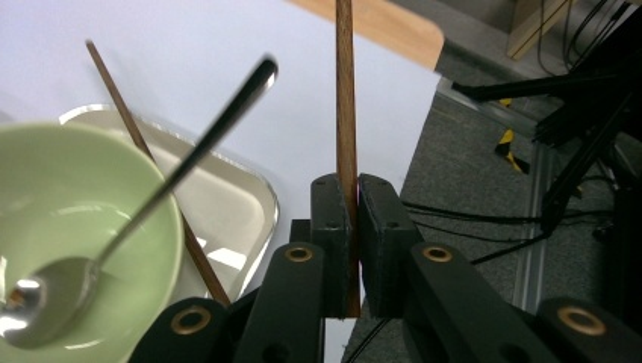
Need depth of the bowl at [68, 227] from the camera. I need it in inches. Roughly 7.1 in from the viewpoint.
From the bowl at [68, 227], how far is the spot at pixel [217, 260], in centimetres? I'd say 8.2 cm.
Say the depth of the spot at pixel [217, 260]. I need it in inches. Close to 7.9 in.
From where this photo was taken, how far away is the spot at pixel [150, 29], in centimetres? About 26.5 cm from the camera.
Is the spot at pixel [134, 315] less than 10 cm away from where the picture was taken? No.
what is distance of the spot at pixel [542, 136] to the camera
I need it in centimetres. The spot at pixel [542, 136] sits about 111.3 cm away.
